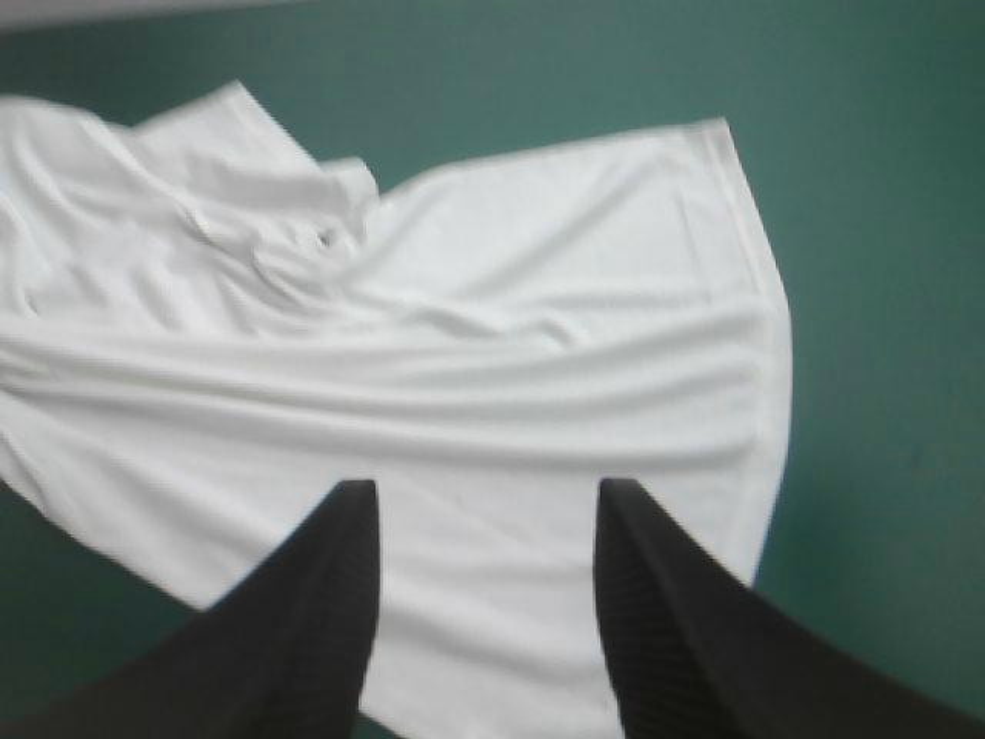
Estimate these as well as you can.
With respect to the gripper tips, the lateral displacement of the white T-shirt at (240, 331) is 5.9 inches left.
The photo places the white T-shirt at (240, 331) at a depth of 18.6 inches.
